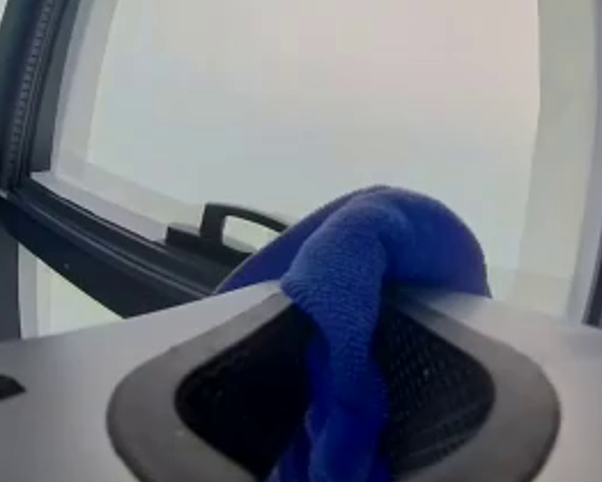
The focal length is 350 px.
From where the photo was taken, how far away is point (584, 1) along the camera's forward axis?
21.9 cm

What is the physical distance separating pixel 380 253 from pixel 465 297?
0.090 feet

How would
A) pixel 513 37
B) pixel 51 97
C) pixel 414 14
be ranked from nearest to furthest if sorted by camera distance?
pixel 513 37, pixel 414 14, pixel 51 97

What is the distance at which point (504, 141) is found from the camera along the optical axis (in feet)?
0.94

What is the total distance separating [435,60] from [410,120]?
0.07 metres

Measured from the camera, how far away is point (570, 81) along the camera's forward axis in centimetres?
24.8

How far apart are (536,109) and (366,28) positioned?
0.649ft

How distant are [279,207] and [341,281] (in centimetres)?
30.5

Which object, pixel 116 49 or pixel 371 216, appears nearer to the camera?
pixel 371 216

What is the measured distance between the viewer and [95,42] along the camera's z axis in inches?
19.05

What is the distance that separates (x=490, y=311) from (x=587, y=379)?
3.2 cm

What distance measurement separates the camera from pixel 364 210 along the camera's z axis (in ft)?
0.31

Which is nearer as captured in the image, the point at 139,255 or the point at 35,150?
the point at 139,255

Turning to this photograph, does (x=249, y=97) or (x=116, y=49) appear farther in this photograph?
(x=116, y=49)

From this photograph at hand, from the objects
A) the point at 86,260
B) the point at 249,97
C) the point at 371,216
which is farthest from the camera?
the point at 86,260

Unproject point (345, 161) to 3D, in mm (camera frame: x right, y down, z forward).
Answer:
(46, -81, 352)

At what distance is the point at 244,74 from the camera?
0.38m

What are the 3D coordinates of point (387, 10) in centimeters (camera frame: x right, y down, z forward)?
(9.1, -24.0, 30.2)

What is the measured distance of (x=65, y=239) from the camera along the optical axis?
0.45 meters

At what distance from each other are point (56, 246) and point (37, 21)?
1.201ft

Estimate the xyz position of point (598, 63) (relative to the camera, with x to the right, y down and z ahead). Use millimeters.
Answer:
(285, -147, 229)

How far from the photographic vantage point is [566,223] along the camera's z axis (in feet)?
0.92

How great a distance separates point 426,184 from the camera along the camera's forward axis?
1.066 ft
